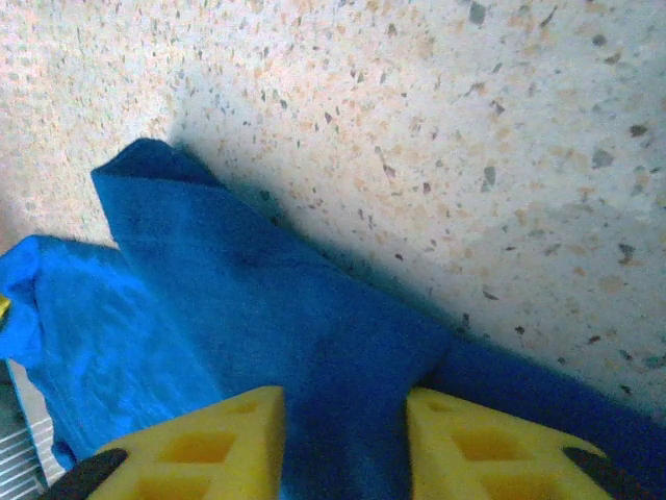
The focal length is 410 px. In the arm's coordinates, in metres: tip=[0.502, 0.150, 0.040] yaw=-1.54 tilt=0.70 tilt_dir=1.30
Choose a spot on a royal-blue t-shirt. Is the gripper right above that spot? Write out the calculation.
Royal-blue t-shirt: pixel (312, 333)
Going straight down, the gripper lands at: (340, 405)
Error right in the image ≈ -0.009 m
Error up in the image ≈ 0.015 m
Image right, in the arm's axes = (cos(yaw), sin(yaw)) = (cos(-1.54), sin(-1.54)) = (0.031, -1.000)
Image up, in the arm's axes = (-sin(yaw), cos(yaw)) = (1.000, 0.031)
Move = error right · image right + error up · image up = -0.009 · (0.031, -1.000) + 0.015 · (1.000, 0.031) = (0.015, 0.009) m
Target = tip + move = (0.502, 0.150) + (0.015, 0.009) = (0.517, 0.159) m
Distance to move = √(0.015² + 0.009²) = 0.017 m
Lined up (within 0.02 m)? 0.017 < 0.02, so yes
